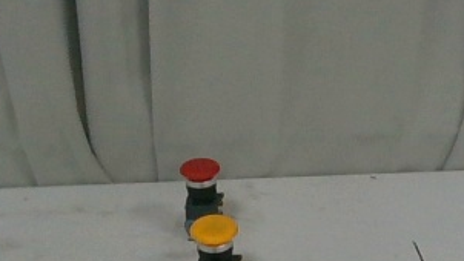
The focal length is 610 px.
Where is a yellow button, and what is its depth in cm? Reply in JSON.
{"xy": [211, 231], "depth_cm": 48.3}
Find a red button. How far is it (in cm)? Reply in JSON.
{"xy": [197, 169], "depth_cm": 57.8}
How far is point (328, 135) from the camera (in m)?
0.680
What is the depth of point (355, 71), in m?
0.630
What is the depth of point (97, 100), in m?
0.637
